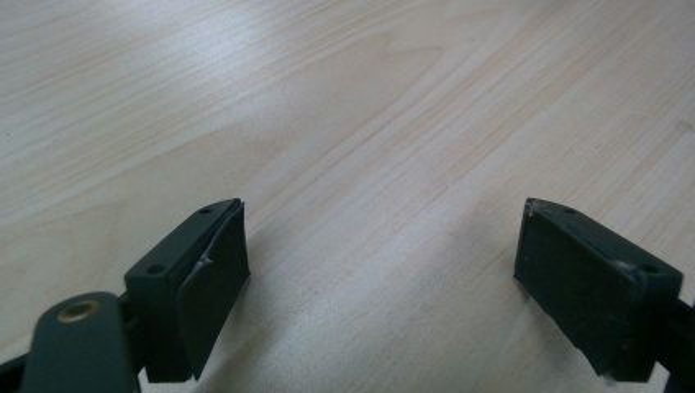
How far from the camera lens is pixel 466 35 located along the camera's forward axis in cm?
15.6

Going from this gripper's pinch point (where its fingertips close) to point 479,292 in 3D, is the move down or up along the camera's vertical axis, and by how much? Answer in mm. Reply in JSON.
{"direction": "down", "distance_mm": 21}

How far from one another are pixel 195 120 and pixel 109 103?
37 millimetres

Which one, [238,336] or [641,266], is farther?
[238,336]

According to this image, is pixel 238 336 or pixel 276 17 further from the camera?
pixel 276 17

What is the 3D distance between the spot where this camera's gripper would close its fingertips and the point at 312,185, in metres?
0.026

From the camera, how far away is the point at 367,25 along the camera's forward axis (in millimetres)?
159

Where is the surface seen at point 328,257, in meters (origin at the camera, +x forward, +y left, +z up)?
(0.110, 0.006, -0.019)

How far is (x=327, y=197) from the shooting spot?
11.9cm

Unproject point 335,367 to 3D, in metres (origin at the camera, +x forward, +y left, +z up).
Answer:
(0.096, 0.003, -0.046)

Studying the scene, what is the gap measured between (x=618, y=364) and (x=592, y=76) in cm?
12.5

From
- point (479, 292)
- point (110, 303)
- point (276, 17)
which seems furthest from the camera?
point (276, 17)

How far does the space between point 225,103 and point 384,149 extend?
0.064 meters

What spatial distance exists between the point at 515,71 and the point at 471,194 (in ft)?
0.209

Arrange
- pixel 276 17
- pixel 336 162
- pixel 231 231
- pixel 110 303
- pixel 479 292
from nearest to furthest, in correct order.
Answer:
pixel 110 303, pixel 231 231, pixel 479 292, pixel 336 162, pixel 276 17

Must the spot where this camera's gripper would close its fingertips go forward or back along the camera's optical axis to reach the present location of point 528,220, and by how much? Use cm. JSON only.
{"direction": "back", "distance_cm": 2.7}

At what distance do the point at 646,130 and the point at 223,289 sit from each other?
15.6 centimetres

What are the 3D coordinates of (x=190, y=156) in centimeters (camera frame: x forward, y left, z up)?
(12.7, 5.6, 1.4)

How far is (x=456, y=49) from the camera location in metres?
0.152

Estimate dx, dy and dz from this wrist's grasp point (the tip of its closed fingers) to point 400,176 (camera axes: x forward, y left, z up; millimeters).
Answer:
(10, -9, 15)

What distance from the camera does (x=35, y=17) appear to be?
161mm

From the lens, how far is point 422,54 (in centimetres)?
15.1

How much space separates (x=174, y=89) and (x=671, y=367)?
16.5 centimetres

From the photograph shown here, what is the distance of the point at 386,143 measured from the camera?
0.129 m

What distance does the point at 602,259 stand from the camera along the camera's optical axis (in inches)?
2.58

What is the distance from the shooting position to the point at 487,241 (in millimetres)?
112

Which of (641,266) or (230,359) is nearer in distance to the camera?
(641,266)
